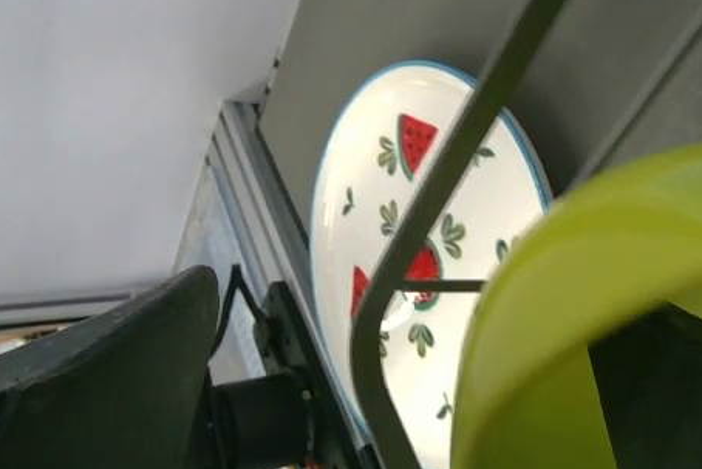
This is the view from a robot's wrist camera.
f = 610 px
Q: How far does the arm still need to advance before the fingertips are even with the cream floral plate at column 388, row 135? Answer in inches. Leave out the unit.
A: 6.4
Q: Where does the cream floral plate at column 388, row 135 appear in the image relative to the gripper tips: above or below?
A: above
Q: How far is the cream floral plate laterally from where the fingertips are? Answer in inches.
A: 0.4 to the left
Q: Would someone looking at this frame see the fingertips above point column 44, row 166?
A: no
